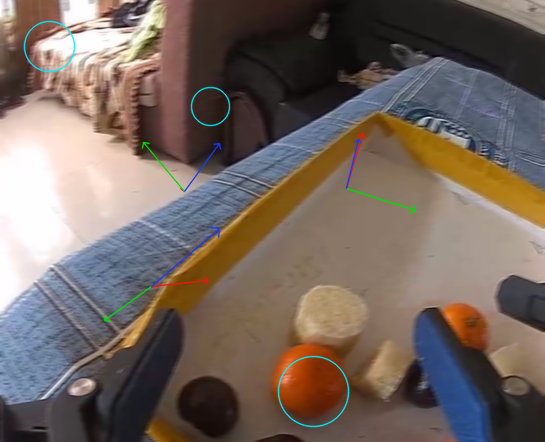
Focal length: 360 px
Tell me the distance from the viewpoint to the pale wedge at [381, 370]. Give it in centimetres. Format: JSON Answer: {"result_cm": 15.8}
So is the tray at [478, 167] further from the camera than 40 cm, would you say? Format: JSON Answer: {"result": false}
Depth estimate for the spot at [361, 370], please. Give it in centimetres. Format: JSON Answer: {"result_cm": 16.9}
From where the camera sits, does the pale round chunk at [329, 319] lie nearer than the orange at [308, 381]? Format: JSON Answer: {"result": false}
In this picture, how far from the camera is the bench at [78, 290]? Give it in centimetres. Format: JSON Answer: {"result_cm": 19.4}
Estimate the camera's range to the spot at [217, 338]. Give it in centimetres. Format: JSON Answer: {"result_cm": 18.9}
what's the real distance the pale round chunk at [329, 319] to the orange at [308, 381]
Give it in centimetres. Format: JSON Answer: {"result_cm": 3.5}
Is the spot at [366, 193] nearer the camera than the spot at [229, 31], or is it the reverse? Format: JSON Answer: {"result": "spot at [366, 193]"}
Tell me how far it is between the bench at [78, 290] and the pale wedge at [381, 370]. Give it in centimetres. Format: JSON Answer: {"result_cm": 17.6}
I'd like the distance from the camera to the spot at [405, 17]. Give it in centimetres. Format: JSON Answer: {"result_cm": 133.8}
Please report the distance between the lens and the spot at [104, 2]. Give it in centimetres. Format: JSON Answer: {"result_cm": 243.9}
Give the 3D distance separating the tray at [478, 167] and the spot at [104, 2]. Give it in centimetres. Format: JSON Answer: {"result_cm": 326.1}
